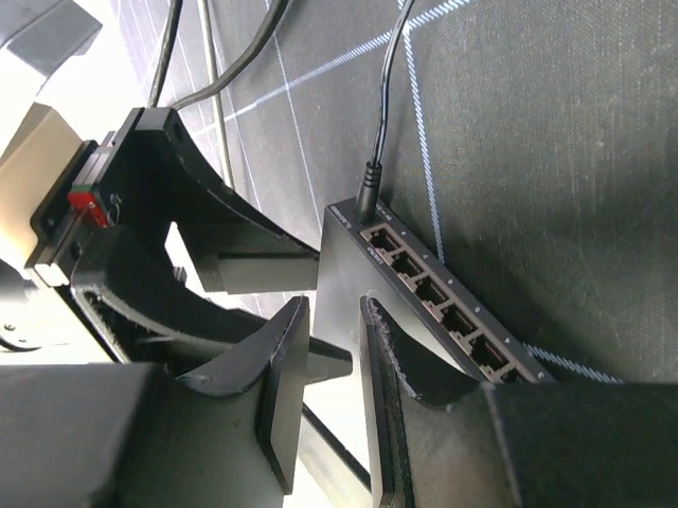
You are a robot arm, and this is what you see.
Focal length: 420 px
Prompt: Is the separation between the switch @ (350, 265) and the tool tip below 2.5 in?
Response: Yep.

